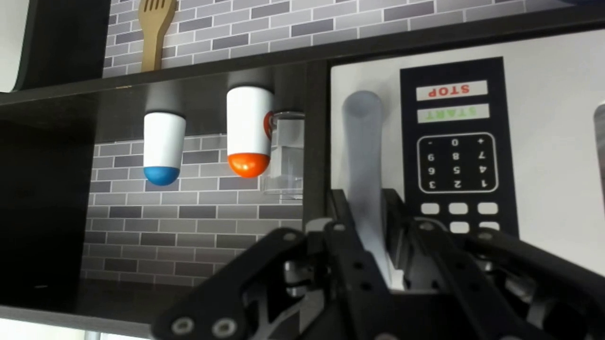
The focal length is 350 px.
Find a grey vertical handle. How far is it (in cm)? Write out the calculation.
Location: (363, 137)
Opposite edges: (344, 190), (381, 188)
Size in pixels = sqrt((381 - 344)^2 + (190 - 188)^2) = 37 px
Physical size: about 1.7 cm
Distance = focal length * physical size / size in pixels = 350 * 1.7 / 37 = 16.1 cm
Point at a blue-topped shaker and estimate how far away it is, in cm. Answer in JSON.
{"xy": [164, 142], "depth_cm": 29.7}
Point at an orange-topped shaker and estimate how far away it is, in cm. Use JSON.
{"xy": [248, 123], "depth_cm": 23.9}
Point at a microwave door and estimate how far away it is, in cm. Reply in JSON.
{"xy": [553, 123], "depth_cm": 16.7}
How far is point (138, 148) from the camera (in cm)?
38.3
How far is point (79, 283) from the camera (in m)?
0.365
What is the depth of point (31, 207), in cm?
35.5
